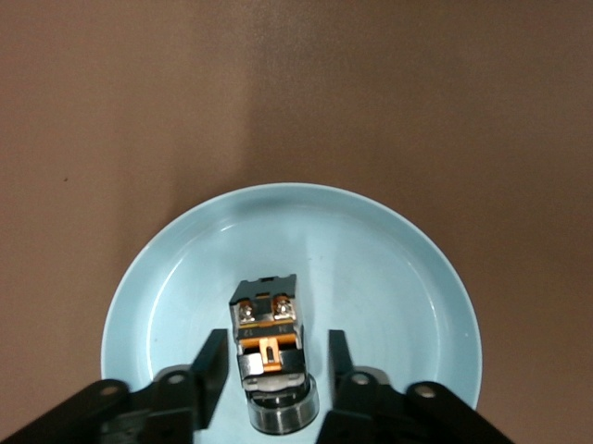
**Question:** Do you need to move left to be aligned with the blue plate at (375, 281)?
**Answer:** no

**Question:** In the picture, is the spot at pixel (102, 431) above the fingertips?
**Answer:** No.

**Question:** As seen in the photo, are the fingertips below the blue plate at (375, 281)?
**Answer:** Yes.

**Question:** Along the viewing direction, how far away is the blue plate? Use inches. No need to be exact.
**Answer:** Somewhere near 7 inches.

